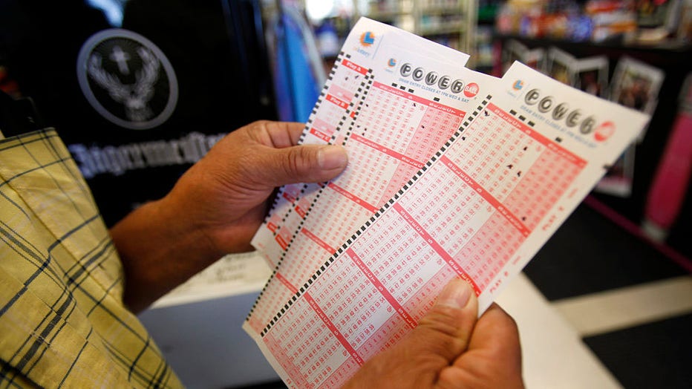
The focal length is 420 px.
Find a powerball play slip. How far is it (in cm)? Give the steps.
Position in the image: (367, 144)
Endpoints: (246, 327), (433, 44)
Span in pixels = √((433 - 246)² + (327 - 44)²) = 339 px
True span ≈ 18.5 cm
Distance from the camera = focal length · true span / span in pixels = 420 · 18.5 / 339 = 22.9 cm
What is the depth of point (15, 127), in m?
0.197
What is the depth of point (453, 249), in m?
0.194
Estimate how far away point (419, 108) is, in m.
0.217
